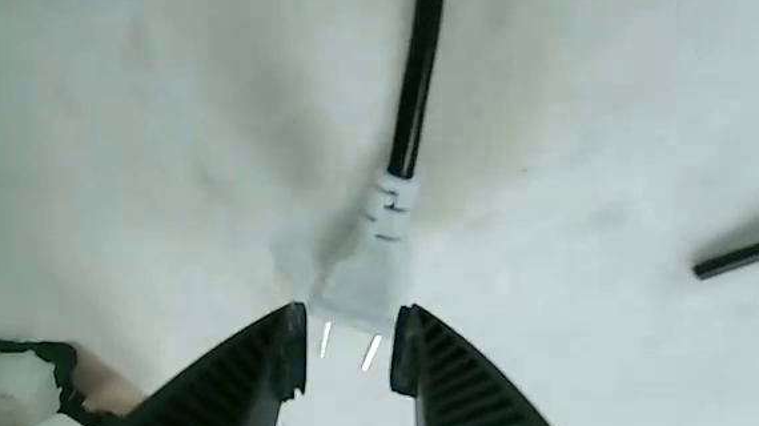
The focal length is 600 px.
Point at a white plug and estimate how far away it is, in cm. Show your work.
Position in the image: (364, 290)
Opposite edges: (338, 255), (407, 284)
Size in pixels = √((407 − 338)² + (284 − 255)²) = 75 px
Actual size ≈ 1.8 cm
Depth = focal length × actual size / size in pixels = 600 × 1.8 / 75 = 14.4 cm
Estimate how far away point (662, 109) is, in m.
0.104
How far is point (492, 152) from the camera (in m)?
0.117
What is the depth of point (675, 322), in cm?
13.1
